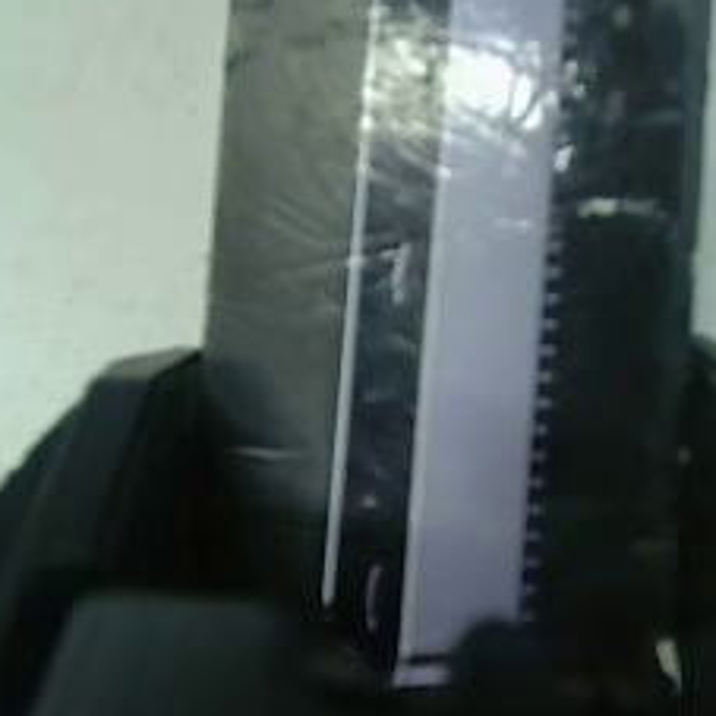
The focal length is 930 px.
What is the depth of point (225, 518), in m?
0.098
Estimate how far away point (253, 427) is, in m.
0.098
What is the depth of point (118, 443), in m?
0.084
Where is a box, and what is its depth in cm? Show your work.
Location: (515, 468)
Opposite edges: (217, 217), (692, 248)
Size in the image = √((692 − 217)² + (248 − 217)²) = 476 px
Real size ≈ 5.0 cm
Distance from the camera = focal length × real size ÷ size in the image = 930 × 5.0 ÷ 476 = 9.8 cm
